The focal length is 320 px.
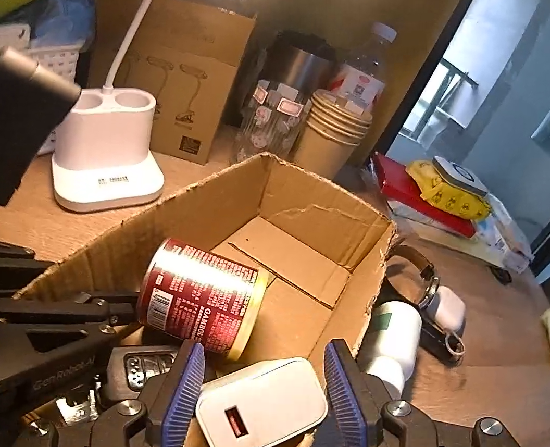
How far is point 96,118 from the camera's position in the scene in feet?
0.756

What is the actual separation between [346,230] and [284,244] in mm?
56

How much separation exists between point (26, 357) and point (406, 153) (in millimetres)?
2351

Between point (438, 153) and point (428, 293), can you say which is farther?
point (438, 153)

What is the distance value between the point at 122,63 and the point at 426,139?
225.7 centimetres

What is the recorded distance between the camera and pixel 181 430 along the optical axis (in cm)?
7.3

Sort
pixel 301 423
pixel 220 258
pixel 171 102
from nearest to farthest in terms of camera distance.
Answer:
1. pixel 301 423
2. pixel 220 258
3. pixel 171 102

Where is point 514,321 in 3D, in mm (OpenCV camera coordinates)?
(351, 129, 354)

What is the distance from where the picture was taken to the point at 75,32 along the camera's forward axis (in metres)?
0.228

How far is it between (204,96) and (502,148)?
250.9 centimetres

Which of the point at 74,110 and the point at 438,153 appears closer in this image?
the point at 74,110

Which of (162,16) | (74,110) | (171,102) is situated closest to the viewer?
(74,110)

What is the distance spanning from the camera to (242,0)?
32.9cm

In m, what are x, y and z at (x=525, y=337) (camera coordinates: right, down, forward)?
(0.363, 0.149, 0.334)

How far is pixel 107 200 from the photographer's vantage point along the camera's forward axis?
0.241 meters

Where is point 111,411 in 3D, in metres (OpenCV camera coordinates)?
(-0.043, 0.048, 0.066)

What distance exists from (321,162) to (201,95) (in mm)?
151

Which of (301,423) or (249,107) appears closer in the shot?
(301,423)

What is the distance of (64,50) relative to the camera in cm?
21.5

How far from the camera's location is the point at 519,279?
0.463 m

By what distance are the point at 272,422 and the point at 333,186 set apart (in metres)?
0.205

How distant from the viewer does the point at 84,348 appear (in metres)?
0.093

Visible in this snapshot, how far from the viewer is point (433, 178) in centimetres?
42.2
